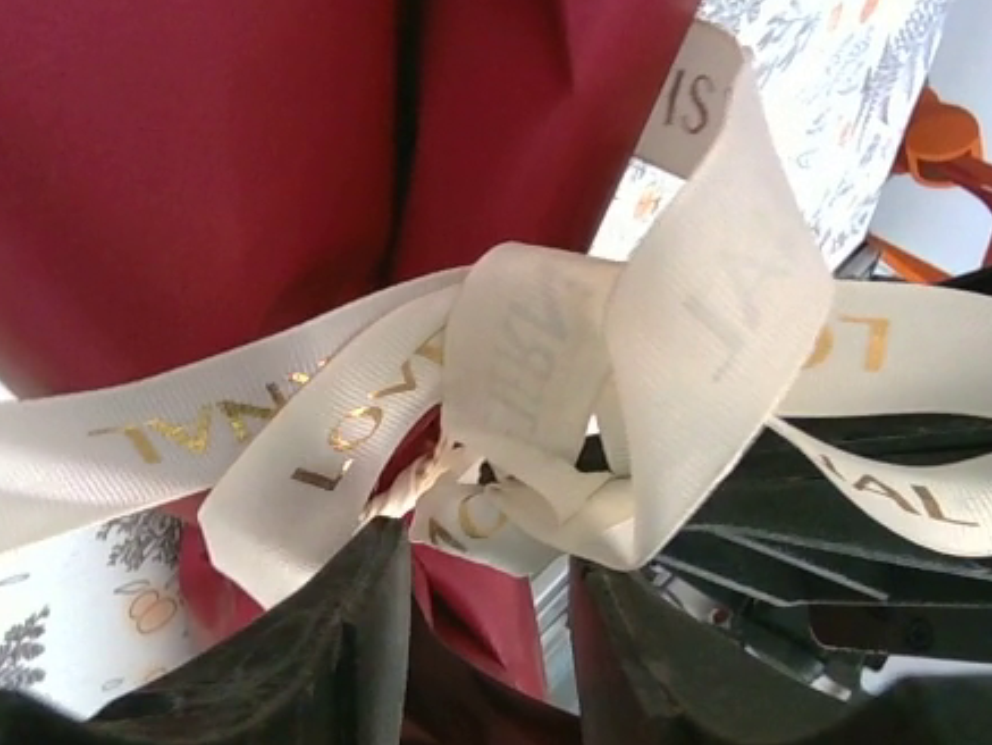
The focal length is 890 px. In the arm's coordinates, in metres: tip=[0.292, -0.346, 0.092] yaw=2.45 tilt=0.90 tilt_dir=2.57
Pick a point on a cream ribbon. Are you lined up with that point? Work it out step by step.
Cream ribbon: at (545, 416)
Going straight down, the gripper lands at: (486, 540)
Offset right in the picture ~ 0.005 m
Offset up in the picture ~ 0.028 m
Picture right, in the arm's axes = (cos(yaw), sin(yaw)) = (cos(2.45), sin(2.45)) = (-0.770, 0.638)
Picture up, in the arm's axes = (-sin(yaw), cos(yaw)) = (-0.638, -0.770)
Move = offset right * picture right + offset up * picture up = 0.005 * (-0.770, 0.638) + 0.028 * (-0.638, -0.770) = (-0.022, -0.018) m
Target = tip + move = (0.292, -0.346) + (-0.022, -0.018) = (0.270, -0.364) m
Distance to move = sqrt((-0.022)**2 + (-0.018)**2) = 0.028 m
Lined up (within 0.02 m)? 0.028 >= 0.02, so no
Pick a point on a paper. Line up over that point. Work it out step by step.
Paper: at (171, 112)
Going straight down, the gripper lands at: (486, 540)
Offset right in the picture ~ -0.016 m
Offset up in the picture ~ 0.071 m
Picture right, in the arm's axes = (cos(yaw), sin(yaw)) = (cos(2.45), sin(2.45)) = (-0.770, 0.638)
Picture up, in the arm's axes = (-sin(yaw), cos(yaw)) = (-0.638, -0.770)
Move = offset right * picture right + offset up * picture up = -0.016 * (-0.770, 0.638) + 0.071 * (-0.638, -0.770) = (-0.033, -0.065) m
Target = tip + move = (0.292, -0.346) + (-0.033, -0.065) = (0.259, -0.411) m
Distance to move = sqrt((-0.033)**2 + (-0.065)**2) = 0.073 m
Lined up before the move (within 0.02 m)? 0.073 >= 0.02, so no
